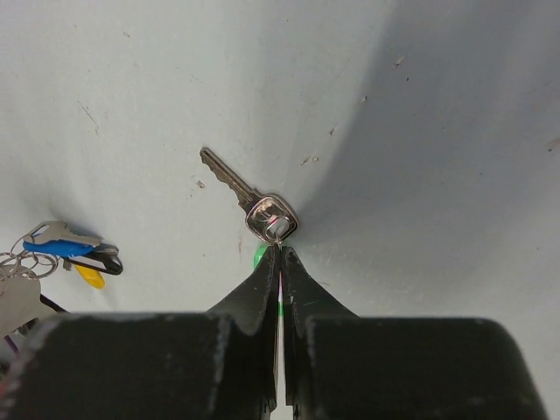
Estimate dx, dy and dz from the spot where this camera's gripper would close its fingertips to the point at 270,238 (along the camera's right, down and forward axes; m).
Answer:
(-0.005, -0.005, 0.010)

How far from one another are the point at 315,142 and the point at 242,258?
0.081 meters

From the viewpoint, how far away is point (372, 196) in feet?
0.413

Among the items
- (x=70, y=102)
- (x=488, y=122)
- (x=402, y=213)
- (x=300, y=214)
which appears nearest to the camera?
(x=488, y=122)

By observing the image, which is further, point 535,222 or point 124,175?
point 124,175

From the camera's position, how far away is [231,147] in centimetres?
14.3

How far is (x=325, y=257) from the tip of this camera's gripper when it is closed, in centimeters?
2.0

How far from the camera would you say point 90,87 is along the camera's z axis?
16.2 cm

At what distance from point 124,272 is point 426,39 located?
0.785 ft

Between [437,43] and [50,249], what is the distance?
0.818 ft

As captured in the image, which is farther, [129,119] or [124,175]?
[124,175]

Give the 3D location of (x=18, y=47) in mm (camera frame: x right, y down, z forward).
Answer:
(-133, -82, 170)

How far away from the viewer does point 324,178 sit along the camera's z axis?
5.16 inches

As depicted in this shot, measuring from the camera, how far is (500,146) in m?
0.099

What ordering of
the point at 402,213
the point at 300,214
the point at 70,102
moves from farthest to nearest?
the point at 70,102, the point at 300,214, the point at 402,213

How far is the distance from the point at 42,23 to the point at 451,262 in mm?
203

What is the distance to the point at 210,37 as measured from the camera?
121mm

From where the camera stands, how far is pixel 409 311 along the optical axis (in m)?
0.146

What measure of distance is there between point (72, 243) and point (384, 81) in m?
0.223

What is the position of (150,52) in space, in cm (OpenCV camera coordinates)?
(-5.4, -6.4, 13.6)

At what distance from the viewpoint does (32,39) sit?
0.534ft

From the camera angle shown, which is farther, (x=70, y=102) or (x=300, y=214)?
(x=70, y=102)

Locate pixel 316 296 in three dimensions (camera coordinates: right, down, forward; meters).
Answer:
(0.008, 0.022, 0.089)

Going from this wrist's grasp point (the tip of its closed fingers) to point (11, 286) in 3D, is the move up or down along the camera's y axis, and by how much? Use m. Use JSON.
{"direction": "down", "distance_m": 0.036}

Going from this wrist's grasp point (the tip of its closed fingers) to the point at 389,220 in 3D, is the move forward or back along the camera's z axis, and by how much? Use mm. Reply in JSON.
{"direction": "back", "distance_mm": 22}

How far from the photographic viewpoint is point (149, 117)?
156mm

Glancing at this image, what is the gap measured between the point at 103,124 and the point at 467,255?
0.576ft
